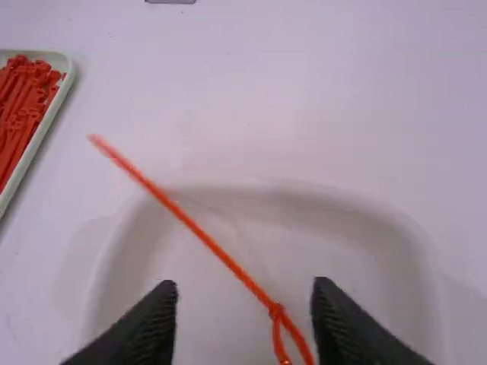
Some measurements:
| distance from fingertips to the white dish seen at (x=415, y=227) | 0.161 metres. |
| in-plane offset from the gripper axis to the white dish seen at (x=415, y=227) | Right 0.117 metres, down 0.043 metres. |
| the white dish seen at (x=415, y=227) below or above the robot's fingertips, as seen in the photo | Above. |
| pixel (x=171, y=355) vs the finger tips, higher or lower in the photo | Lower. |
